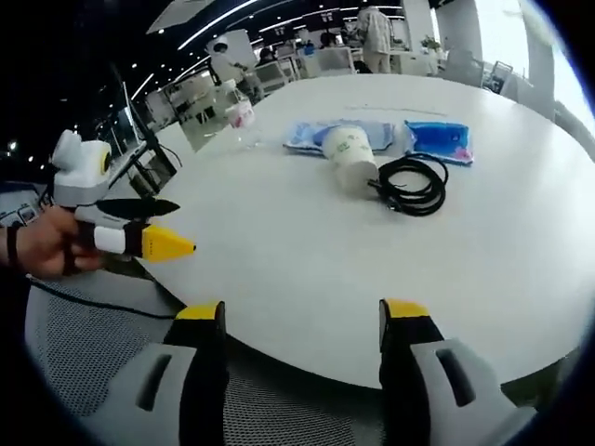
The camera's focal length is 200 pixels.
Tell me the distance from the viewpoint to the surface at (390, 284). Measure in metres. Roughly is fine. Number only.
0.17
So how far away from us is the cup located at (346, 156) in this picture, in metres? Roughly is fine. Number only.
0.23
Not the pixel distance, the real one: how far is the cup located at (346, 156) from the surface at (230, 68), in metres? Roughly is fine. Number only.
3.63
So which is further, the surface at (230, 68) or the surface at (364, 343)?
surface at (230, 68)
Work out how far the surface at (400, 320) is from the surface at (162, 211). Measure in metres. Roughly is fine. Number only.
0.29
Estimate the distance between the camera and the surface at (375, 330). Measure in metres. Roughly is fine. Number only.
0.14
